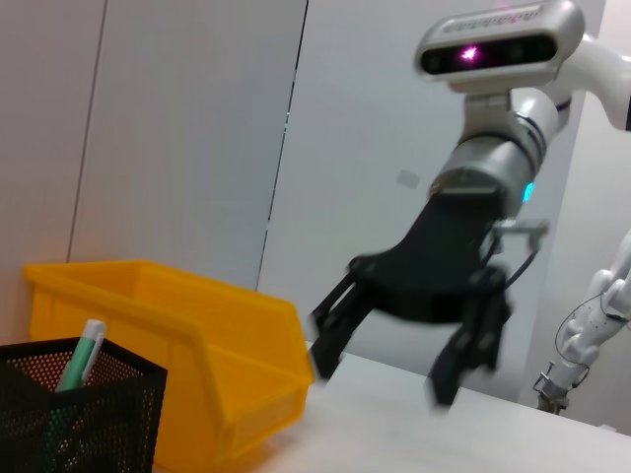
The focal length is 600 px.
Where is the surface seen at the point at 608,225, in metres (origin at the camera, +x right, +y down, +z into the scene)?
(1.107, -0.052, 2.239)

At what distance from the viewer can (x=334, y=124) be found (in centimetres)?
88.3

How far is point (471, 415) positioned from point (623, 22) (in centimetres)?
215.4

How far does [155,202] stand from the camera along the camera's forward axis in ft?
2.116

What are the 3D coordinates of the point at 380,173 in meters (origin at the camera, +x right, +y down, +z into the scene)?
(0.103, -0.094, 0.866)

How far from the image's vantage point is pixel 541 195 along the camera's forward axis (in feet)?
2.658

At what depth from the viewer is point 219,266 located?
0.808 m

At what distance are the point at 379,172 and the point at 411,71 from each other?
148 millimetres

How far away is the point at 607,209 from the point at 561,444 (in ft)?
5.949

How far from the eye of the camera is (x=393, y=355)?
870 mm

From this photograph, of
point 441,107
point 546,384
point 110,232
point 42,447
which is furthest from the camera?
point 546,384

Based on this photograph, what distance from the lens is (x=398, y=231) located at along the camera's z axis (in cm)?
86.0

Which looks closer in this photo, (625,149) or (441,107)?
(441,107)

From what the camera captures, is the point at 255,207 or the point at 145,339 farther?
the point at 255,207

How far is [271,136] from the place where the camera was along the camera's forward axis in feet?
2.852

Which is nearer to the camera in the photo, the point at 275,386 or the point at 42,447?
the point at 42,447

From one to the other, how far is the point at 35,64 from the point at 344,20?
51.5cm

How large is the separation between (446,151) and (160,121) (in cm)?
40.5

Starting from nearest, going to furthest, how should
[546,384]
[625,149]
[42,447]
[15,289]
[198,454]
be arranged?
[42,447] → [198,454] → [15,289] → [546,384] → [625,149]

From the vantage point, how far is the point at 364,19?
2.838ft

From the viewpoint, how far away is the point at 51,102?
0.490m

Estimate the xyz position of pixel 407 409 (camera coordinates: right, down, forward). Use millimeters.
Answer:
(111, 192, 678)

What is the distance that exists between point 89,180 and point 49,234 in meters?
0.062
